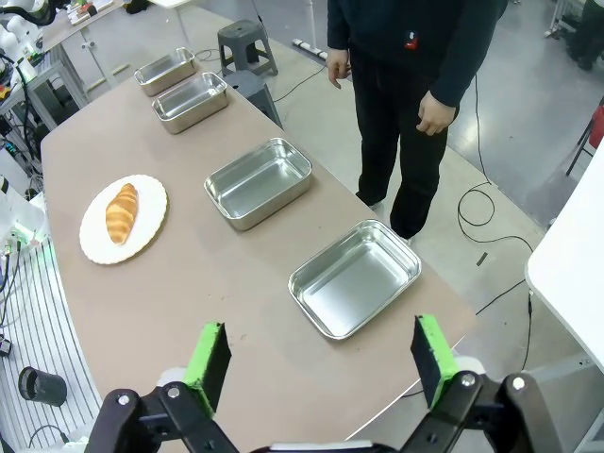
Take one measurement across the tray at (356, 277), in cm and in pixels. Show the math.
Physical size ~ 13.2 cm
Edges: (328, 246), (382, 310)
Size in the image = sqrt((382 - 328)**2 + (310 - 246)**2) = 84 px
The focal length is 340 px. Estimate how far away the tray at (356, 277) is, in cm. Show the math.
Distance from the camera = focal length * physical size / size in the image = 340 * 13.2 / 84 = 53.4 cm
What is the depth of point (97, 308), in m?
0.568
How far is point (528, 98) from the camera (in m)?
2.030
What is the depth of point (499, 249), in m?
1.479
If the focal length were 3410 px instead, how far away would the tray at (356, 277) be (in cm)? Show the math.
Distance from the camera = focal length * physical size / size in the image = 3410 * 13.2 / 84 = 535.9 cm
